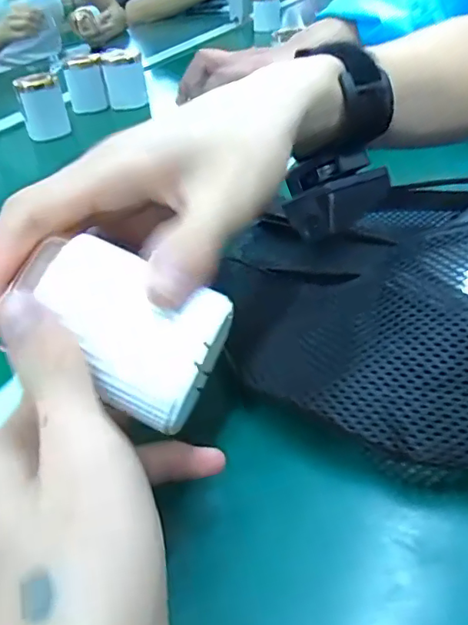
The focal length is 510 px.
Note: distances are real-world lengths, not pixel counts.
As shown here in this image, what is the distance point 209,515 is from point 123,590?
98mm

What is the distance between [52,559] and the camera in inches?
5.11

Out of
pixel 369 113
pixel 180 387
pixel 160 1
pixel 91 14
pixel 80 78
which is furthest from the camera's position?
pixel 160 1

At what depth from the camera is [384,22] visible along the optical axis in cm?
51.9

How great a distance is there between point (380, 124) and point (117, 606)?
24.6cm

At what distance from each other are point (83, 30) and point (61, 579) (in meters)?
1.10

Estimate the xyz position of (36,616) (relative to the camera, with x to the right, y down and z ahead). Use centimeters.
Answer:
(-4.8, 7.3, 12.4)

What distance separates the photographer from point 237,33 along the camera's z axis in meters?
1.17

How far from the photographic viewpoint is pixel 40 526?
13.4 cm

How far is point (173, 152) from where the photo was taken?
0.19m

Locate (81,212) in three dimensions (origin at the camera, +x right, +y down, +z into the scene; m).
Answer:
(-0.058, -0.038, 0.187)

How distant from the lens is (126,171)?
0.18 metres

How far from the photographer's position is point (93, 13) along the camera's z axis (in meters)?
0.99

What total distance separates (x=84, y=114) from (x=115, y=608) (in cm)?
73.3

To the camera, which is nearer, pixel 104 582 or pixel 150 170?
pixel 104 582

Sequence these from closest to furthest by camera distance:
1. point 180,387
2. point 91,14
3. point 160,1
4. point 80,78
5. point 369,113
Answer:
point 180,387 < point 369,113 < point 80,78 < point 91,14 < point 160,1

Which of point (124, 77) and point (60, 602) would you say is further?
point (124, 77)

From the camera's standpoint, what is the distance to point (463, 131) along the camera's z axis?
32.3cm

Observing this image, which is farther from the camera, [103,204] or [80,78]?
[80,78]

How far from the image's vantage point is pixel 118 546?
0.14 metres

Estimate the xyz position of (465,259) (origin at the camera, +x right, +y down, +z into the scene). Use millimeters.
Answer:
(115, -27, 259)

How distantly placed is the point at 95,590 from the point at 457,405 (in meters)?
0.19

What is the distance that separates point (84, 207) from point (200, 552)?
14.9cm
